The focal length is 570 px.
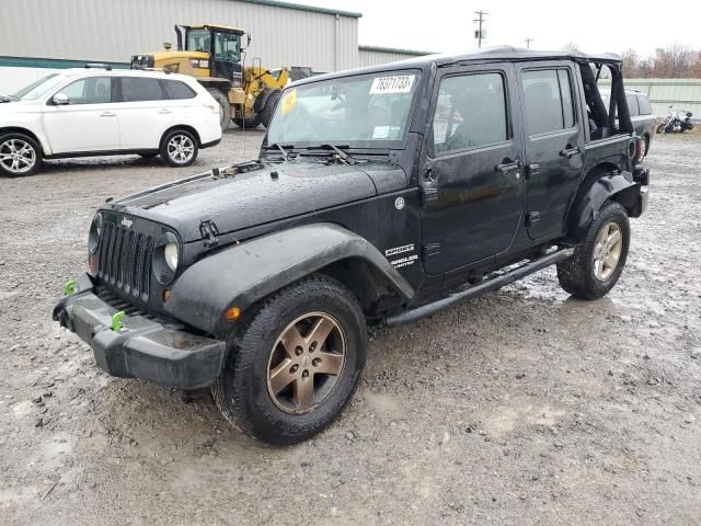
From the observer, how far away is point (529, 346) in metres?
4.01

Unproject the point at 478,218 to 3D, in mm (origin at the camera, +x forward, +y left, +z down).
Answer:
(3676, -821, -285)

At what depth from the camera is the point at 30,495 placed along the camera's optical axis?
2.54m

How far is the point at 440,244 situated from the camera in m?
3.51

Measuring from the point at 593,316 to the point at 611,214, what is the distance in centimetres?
85

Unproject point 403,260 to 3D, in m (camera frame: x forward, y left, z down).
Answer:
(3.35, -0.31, -0.02)

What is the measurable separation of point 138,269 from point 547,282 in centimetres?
387

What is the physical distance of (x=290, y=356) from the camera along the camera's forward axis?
2822mm

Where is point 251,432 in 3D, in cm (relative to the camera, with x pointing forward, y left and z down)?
(271, 47, 80)

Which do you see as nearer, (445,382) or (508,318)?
(445,382)

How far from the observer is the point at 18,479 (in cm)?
265

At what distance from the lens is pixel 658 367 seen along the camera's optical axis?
368 centimetres

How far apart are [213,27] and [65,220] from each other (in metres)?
12.7

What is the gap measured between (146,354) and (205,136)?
10093mm

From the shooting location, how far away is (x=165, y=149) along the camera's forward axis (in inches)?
451

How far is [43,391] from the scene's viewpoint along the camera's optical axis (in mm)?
3393

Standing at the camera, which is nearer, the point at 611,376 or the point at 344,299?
the point at 344,299

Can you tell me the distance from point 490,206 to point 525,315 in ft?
4.11

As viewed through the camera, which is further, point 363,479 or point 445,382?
point 445,382

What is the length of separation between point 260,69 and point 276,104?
53.5ft

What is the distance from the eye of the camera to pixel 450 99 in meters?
3.54

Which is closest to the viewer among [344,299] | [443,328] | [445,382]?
[344,299]

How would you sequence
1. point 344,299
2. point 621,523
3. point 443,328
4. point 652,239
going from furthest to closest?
point 652,239 → point 443,328 → point 344,299 → point 621,523
